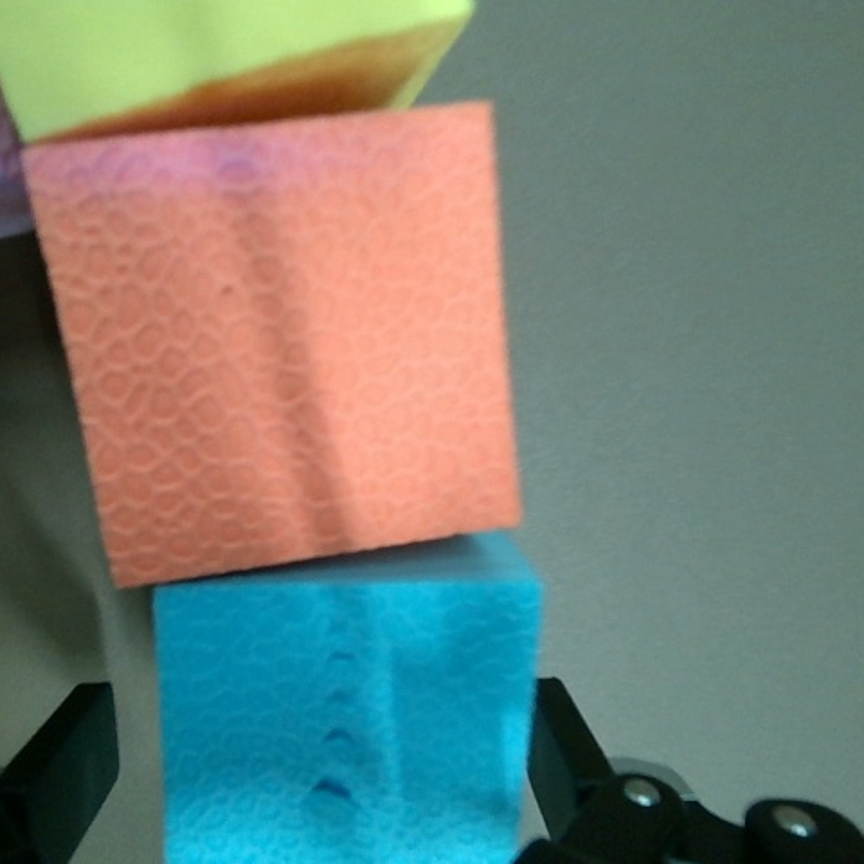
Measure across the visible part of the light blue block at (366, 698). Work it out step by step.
Physical size ≈ 5.6 cm
Opposite edges: (162, 698), (531, 698)
Apparent size = 531 - 162 = 369 px
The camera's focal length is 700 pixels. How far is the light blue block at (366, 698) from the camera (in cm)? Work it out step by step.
Depth = focal length × physical size / apparent size = 700 × 5.6 / 369 = 10.6 cm
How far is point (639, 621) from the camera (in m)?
0.180
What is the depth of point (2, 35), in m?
0.084
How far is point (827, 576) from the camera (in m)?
0.184
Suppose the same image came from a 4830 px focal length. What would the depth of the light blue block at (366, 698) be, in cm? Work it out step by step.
Depth = focal length × physical size / apparent size = 4830 × 5.6 / 369 = 73.3 cm
